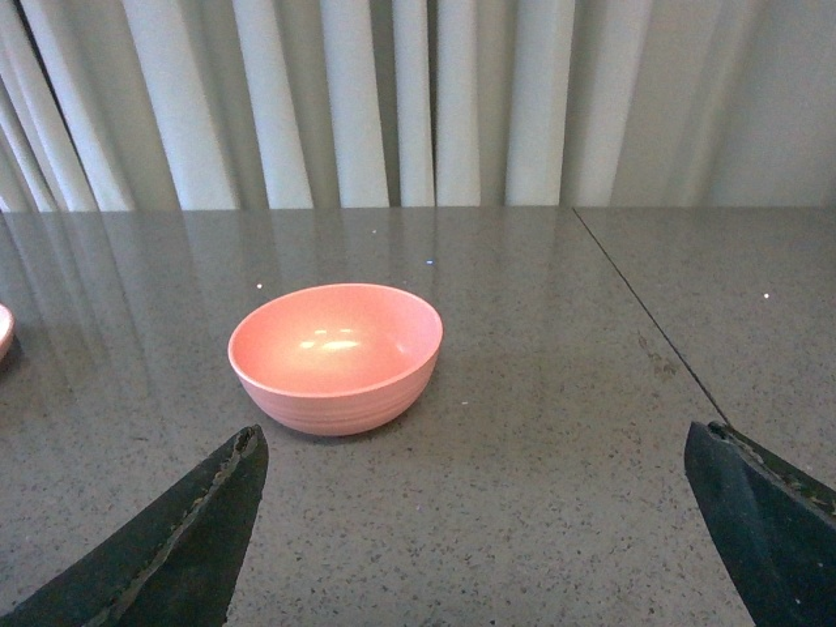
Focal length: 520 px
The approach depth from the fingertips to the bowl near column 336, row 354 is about 9.8 inches.
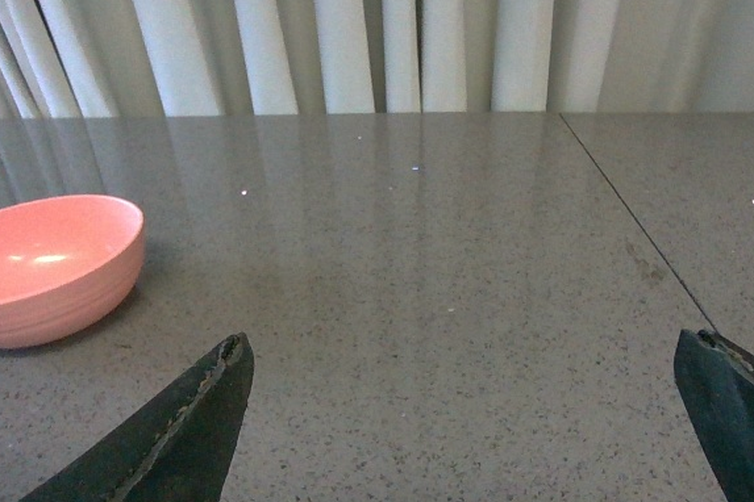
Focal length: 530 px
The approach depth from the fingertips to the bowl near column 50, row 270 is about 9.4 inches.
